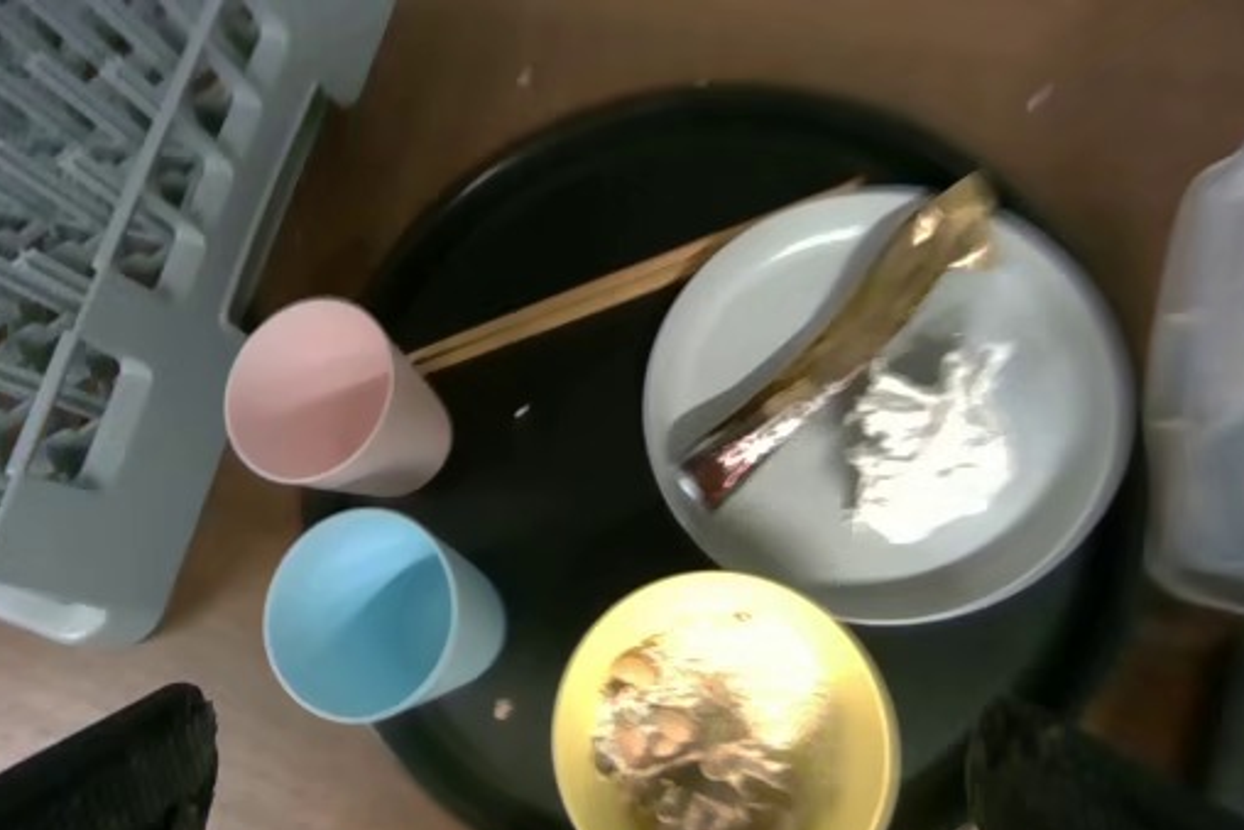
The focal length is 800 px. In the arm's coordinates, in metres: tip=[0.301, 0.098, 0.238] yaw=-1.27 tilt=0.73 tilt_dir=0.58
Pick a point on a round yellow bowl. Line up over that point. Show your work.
Round yellow bowl: at (723, 733)
Where the gripper would land: (735, 678)
Offset right in the picture ≈ -0.004 m
Offset up in the picture ≈ -0.021 m
Picture right, in the arm's axes = (cos(yaw), sin(yaw)) = (cos(-1.27), sin(-1.27)) = (0.296, -0.955)
Picture up, in the arm's axes = (-sin(yaw), cos(yaw)) = (0.955, 0.296)
Move = offset right × picture right + offset up × picture up = -0.004 × (0.296, -0.955) + (-0.021) × (0.955, 0.296) = (-0.021, -0.002) m
Target = tip + move = (0.301, 0.098) + (-0.021, -0.002) = (0.280, 0.096) m
Length of the move = √((-0.021)² + (-0.002)²) = 0.021 m
Lined up already (within 0.02 m)? 0.021 ≥ 0.02, so no
